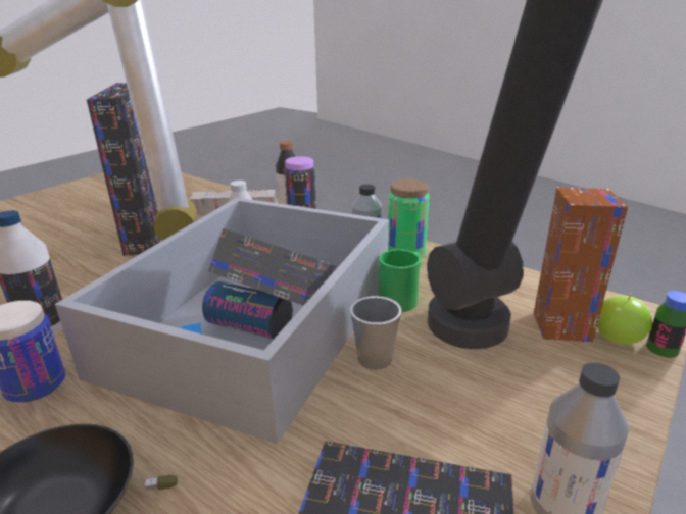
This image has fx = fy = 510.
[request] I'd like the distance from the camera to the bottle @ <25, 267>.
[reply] 28.5 inches
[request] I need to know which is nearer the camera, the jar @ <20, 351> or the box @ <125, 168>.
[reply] the jar
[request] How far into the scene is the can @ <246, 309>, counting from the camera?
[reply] 28.9 inches
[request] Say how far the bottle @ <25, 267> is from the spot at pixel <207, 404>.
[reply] 13.8 inches
